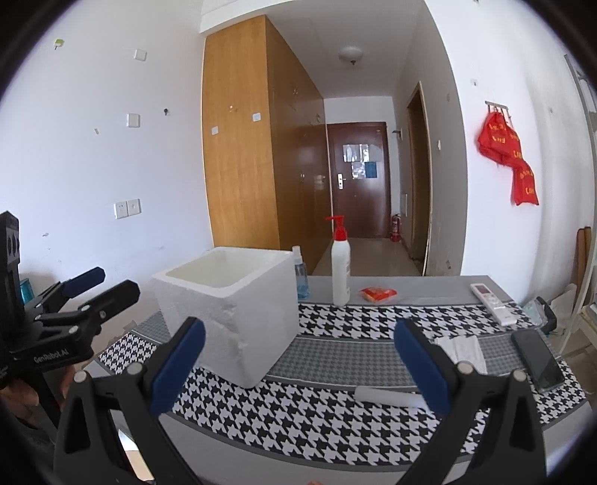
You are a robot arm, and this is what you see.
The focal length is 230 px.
Query: Please report the distance between the lens and the white foam strip at column 388, row 396. (Unit: inches) Digits only.
Result: 9.7
Query: Depth estimate for the spot at column 330, row 71, please. (Unit: inches) Digits only.
Result: 91.2
Query: From this vantage point, how far off is the spot at column 315, row 212? (Unit: inches) Digits only.
Result: 108.7
Query: the depth at the spot at column 228, row 109? (Unit: inches) Digits only.
Result: 55.8
